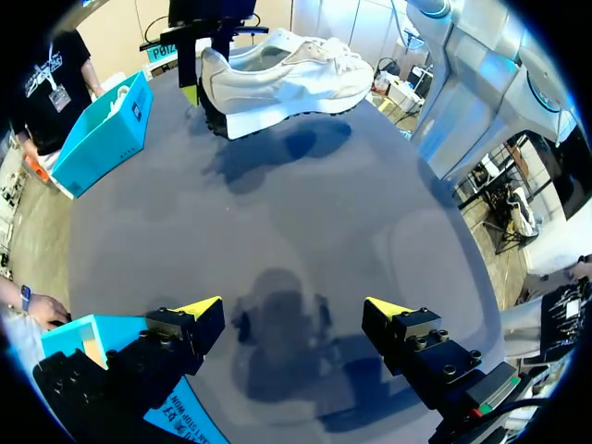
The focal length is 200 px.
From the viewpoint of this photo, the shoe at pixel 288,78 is one hundred seventy-five millimetres away.
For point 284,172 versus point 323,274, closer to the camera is point 323,274.
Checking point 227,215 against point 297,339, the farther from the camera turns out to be point 227,215.
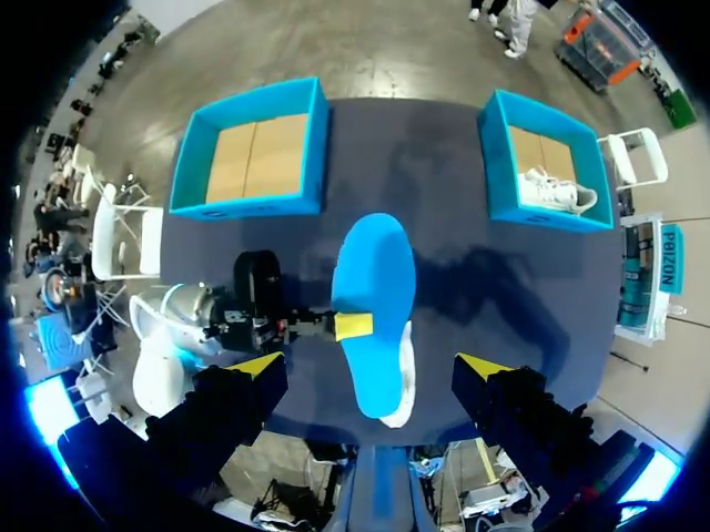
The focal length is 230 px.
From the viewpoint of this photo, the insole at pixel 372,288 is two hundred forty-three millimetres away.
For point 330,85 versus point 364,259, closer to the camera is point 364,259.
